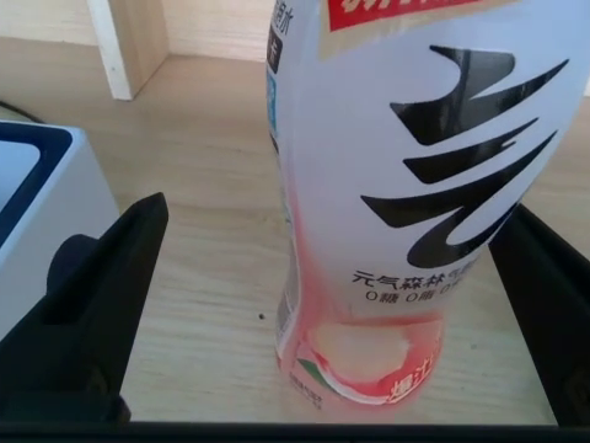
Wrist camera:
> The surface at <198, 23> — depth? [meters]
0.351 meters.
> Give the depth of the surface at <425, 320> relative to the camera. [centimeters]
11.5 centimeters.
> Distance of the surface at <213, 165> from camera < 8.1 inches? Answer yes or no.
No.
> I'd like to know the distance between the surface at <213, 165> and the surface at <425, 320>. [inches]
7.1 inches.
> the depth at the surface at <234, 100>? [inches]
12.3 inches.
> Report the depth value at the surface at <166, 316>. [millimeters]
190 millimeters.
